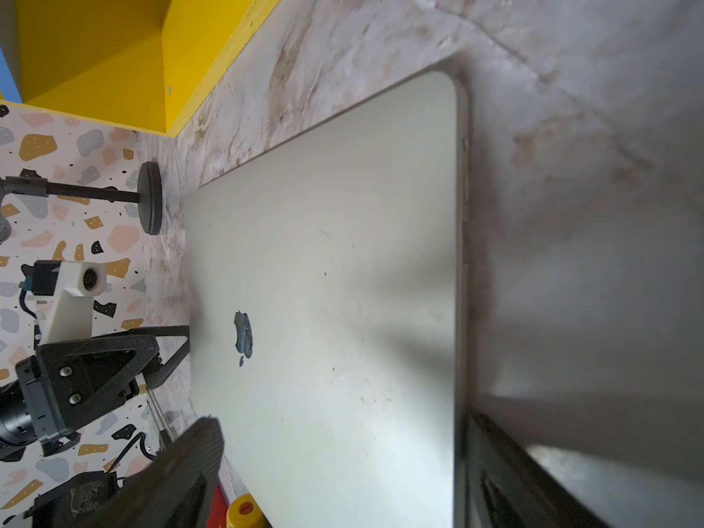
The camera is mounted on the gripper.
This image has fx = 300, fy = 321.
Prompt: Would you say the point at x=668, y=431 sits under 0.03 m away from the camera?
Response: no

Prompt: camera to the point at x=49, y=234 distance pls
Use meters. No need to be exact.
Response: 0.57 m

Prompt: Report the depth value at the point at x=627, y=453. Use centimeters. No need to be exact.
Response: 7 cm

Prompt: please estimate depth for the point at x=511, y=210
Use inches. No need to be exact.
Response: 3 in

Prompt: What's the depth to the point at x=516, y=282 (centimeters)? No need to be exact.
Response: 8 cm

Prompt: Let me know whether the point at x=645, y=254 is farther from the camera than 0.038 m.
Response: yes

